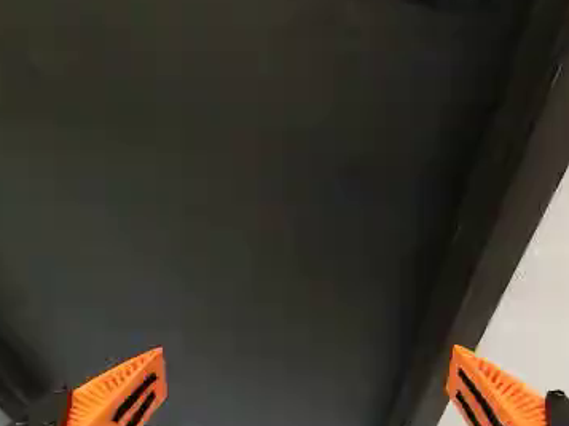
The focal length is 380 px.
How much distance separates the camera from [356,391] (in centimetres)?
70.7

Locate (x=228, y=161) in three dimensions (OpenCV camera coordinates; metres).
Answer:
(-0.071, -0.062, 0.501)

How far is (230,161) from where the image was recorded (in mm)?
501

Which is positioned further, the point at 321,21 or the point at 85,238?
the point at 85,238

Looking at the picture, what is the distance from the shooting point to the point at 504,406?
12.3 cm

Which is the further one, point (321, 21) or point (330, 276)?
point (330, 276)

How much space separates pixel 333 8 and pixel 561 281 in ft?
1.413

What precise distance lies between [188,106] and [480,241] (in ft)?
1.192

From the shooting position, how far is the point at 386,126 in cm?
43.1

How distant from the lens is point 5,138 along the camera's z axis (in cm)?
57.4

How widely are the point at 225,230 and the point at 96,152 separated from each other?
0.201 meters

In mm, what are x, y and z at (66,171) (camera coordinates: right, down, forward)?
(-316, -57, 578)

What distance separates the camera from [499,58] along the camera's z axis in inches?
14.68

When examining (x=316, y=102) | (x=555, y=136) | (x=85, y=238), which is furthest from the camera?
(x=85, y=238)

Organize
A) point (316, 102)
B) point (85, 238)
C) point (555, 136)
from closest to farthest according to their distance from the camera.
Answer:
1. point (555, 136)
2. point (316, 102)
3. point (85, 238)

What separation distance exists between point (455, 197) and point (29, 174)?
1.978ft

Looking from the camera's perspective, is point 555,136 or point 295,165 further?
point 295,165

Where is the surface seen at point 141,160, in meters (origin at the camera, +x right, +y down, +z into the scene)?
(-0.192, -0.068, 0.535)

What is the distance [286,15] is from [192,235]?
1.053 feet

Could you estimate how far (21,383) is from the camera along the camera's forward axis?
3.200 ft

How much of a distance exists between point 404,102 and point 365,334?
37.1 cm

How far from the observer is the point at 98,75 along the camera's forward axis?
0.487m

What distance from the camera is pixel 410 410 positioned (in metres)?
0.592
